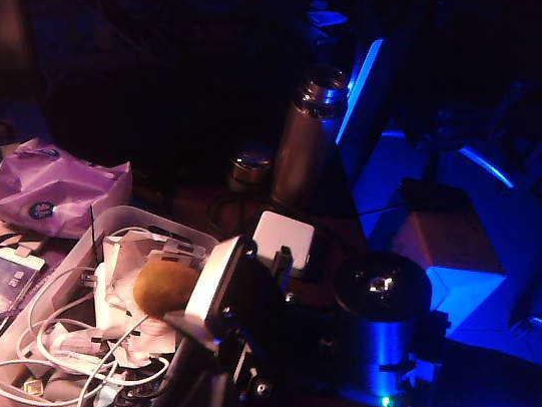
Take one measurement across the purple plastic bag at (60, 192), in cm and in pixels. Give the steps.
Real size ≈ 9.8 cm
Opposite edges: (49, 234), (70, 155)
Apparent size = √((70 - 49)² + (234 - 155)²) = 82 px
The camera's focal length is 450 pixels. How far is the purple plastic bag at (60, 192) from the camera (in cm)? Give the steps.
Distance = focal length × real size / apparent size = 450 × 9.8 / 82 = 53.8 cm
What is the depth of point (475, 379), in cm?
31.0
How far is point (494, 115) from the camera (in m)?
1.64
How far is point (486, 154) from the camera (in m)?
2.02
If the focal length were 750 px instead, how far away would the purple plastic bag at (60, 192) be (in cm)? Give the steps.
Distance = focal length × real size / apparent size = 750 × 9.8 / 82 = 89.6 cm
